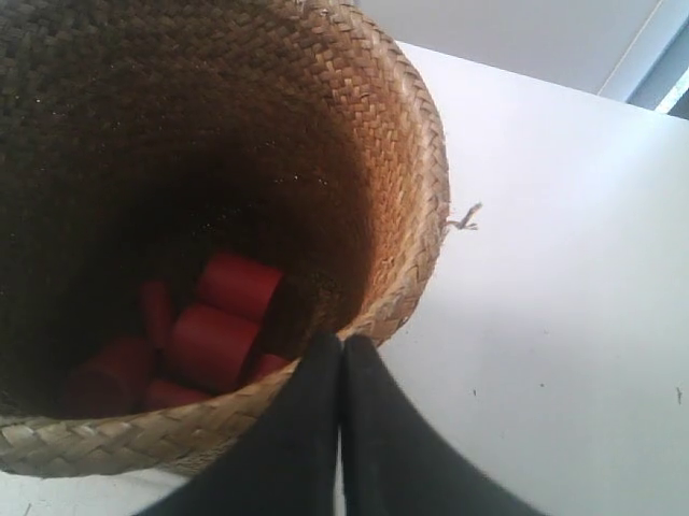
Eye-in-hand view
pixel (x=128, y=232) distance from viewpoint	43.3cm
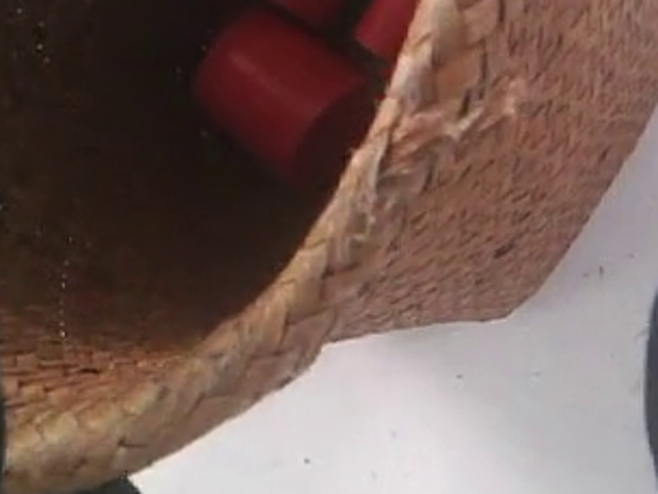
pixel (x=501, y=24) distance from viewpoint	15.4cm
